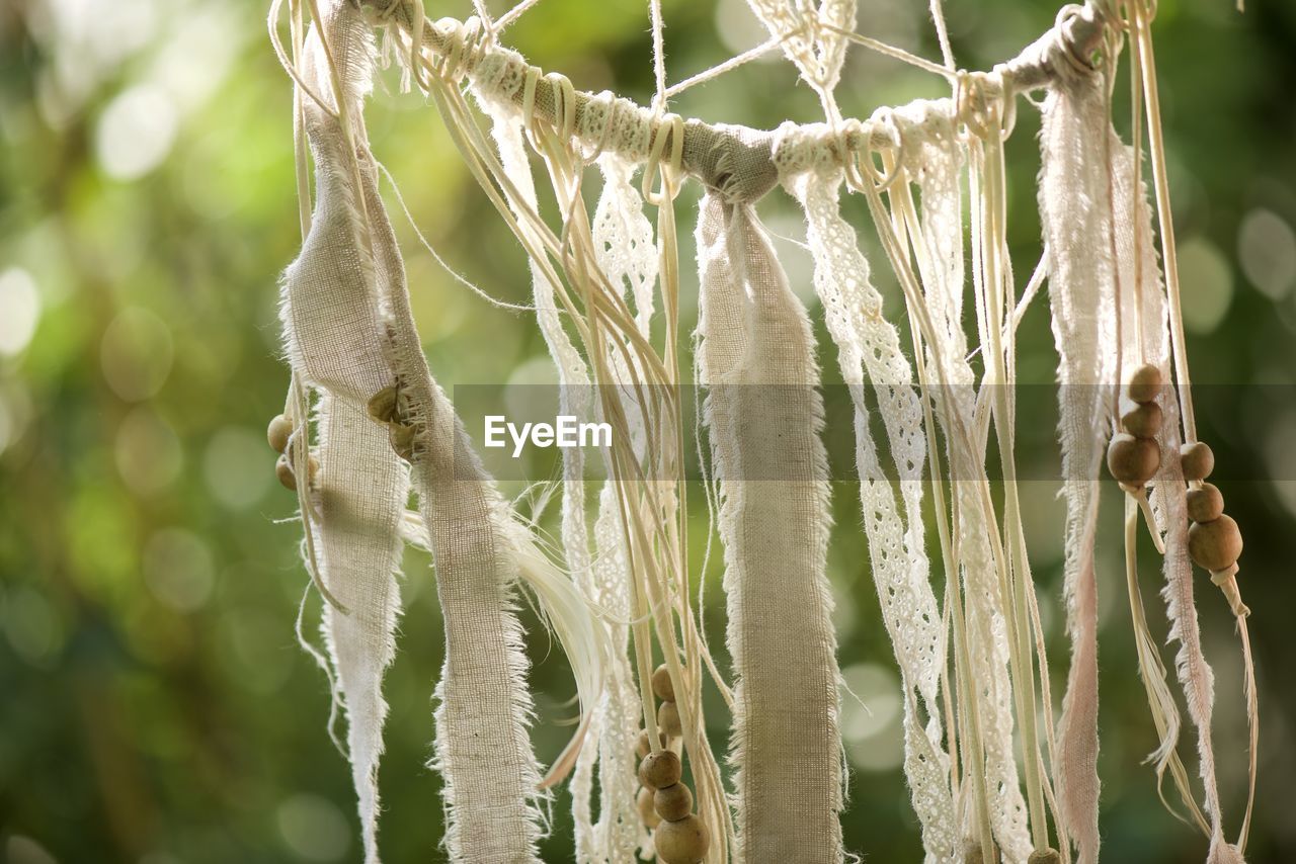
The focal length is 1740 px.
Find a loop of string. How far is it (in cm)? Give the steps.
Location: (655, 160)
Endpoints: (656, 206), (672, 114)
Size in the image = sqrt((672 - 656)^2 + (206 - 114)^2) = 93 px
Actual size ≈ 2.5 cm
Distance = focal length * actual size / size in the image = 1740 * 2.5 / 93 = 46.8 cm
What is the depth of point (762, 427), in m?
0.467
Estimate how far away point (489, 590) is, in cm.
44.4
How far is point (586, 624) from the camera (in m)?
0.452
